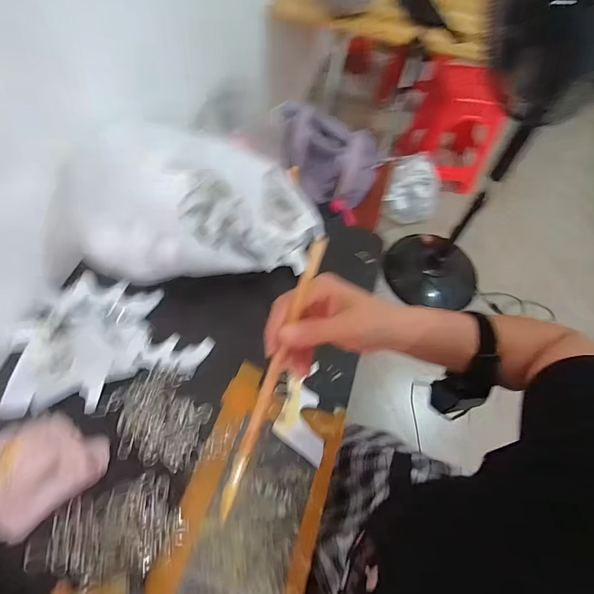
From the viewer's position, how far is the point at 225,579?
481 millimetres

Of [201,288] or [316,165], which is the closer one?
[201,288]

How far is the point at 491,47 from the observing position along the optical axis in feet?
3.24

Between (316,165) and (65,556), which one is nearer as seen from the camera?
(65,556)

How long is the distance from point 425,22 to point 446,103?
0.38 m

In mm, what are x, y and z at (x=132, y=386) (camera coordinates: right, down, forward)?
(-281, 153, 594)

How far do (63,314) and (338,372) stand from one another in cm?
50.3

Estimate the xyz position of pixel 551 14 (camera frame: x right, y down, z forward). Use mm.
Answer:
(603, -669, 824)

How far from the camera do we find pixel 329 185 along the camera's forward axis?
96.7 centimetres

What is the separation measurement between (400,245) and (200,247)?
4.009ft

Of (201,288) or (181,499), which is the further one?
(201,288)

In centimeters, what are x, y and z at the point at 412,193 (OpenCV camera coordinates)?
(50.2, -45.1, 151.6)

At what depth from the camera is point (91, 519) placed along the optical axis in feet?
1.67

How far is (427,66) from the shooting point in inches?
59.78

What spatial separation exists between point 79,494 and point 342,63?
1865 millimetres

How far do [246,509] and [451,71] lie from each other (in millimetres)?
1799

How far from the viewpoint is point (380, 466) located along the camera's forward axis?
2.075ft

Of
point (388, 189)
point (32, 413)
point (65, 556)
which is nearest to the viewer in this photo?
point (65, 556)

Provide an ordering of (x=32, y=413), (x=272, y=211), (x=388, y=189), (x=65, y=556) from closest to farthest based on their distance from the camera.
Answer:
(x=65, y=556)
(x=32, y=413)
(x=272, y=211)
(x=388, y=189)

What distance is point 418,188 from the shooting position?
1.50 meters

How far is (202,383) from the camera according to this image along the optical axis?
0.72 m

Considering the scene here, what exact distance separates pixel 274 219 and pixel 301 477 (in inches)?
18.62

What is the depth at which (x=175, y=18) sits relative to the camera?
5.624 ft
